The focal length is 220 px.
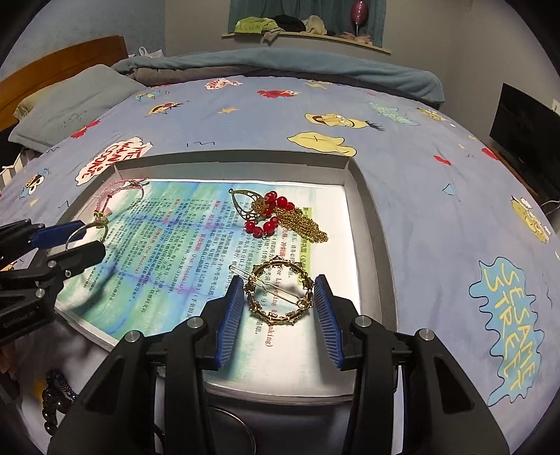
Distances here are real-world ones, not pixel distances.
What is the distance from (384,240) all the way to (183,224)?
0.520 ft

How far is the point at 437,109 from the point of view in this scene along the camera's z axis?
729 mm

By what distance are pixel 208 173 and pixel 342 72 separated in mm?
915

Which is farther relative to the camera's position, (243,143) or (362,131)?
(362,131)

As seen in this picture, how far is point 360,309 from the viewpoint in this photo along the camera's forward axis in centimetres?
12.1

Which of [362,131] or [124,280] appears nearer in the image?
[124,280]

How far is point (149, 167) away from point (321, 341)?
25.0cm

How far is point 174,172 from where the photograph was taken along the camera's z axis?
0.718ft

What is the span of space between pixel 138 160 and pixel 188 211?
11.1cm

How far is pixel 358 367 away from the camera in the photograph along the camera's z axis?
58 mm

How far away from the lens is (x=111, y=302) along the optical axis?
0.122 metres

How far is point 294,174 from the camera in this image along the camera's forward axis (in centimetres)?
20.7

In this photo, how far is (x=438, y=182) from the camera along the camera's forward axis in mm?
232

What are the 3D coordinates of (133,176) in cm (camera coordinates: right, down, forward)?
(-18.6, -6.8, 22.6)

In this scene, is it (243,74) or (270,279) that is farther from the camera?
(243,74)

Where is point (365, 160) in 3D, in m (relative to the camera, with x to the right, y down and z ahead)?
(0.116, -0.091, 0.258)

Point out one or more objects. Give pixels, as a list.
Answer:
- gold ring-shaped hair clip [308,280]
- pillow [74,102]

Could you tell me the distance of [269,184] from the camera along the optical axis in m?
0.212
